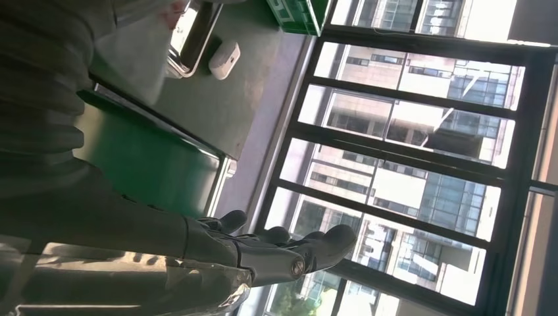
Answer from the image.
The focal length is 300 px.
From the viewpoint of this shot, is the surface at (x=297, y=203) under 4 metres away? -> Yes.
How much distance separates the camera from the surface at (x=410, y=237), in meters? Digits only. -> 2.35
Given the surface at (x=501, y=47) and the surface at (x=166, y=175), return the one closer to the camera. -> surface at (x=166, y=175)
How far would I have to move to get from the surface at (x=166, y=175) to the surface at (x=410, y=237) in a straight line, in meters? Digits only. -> 2.24
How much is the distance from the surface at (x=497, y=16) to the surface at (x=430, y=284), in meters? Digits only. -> 2.18
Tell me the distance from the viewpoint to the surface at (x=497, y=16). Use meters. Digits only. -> 2.33
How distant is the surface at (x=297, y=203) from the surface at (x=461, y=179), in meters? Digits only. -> 1.34
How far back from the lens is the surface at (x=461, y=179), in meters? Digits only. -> 2.30
